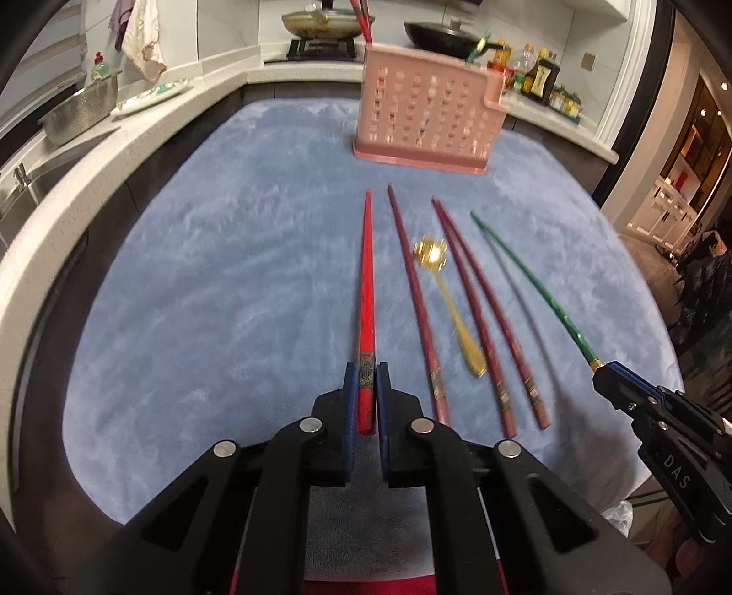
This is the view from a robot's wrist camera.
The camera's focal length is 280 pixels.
Prompt: Not the pixel distance, the real one: how far is the point at (434,153) from the blue cloth at (206,275)?
A) 16.4 cm
B) 92.8 cm
C) 52.1 cm
D) 29.2 cm
Response: D

Prompt: What's the distance to the blue cloth at (206,275) from the camera position?
A) 19.7 cm
B) 10.8 cm
C) 5.9 cm
D) 36.0 cm
Response: A

Prompt: How much more distant than the bright red chopstick at (367,284) is the pink holder at (430,117)?
A) 34.0 cm
B) 16.3 cm
C) 7.8 cm
D) 3.7 cm
Response: C

Prompt: Estimate how far from the lens the gold spoon at (451,307) is.
A) 20.6 cm
B) 6.3 cm
C) 11.4 cm
Response: A

Prompt: Need the closer of the point at (277,175) and the point at (169,96) to the camera.
A) the point at (277,175)
B) the point at (169,96)
Response: A

Prompt: Check the photo: how much farther is the point at (434,153) than the point at (522,246)?
A) 5.3 cm
B) 2.8 cm
Response: A

Prompt: Which is closer: the point at (239,184), the point at (293,262)?
A) the point at (293,262)
B) the point at (239,184)
Response: A

Prompt: Depth reading at the point at (291,83)?
A) 56.7 cm
B) 28.1 cm
Response: A

